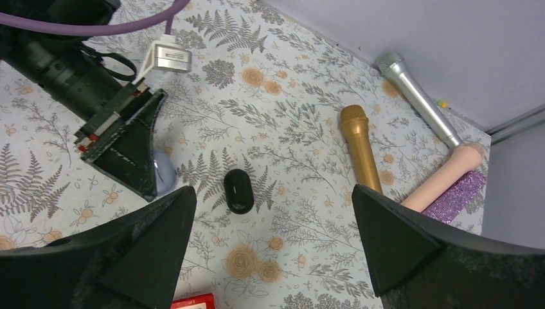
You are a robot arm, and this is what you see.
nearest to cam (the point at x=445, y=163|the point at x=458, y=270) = The point at x=458, y=270.
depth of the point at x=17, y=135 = 37 centimetres.
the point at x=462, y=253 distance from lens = 6 centimetres.
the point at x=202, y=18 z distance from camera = 53 centimetres.
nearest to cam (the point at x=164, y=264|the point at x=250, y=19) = The point at x=164, y=264.
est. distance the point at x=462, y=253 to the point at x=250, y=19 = 58 centimetres.
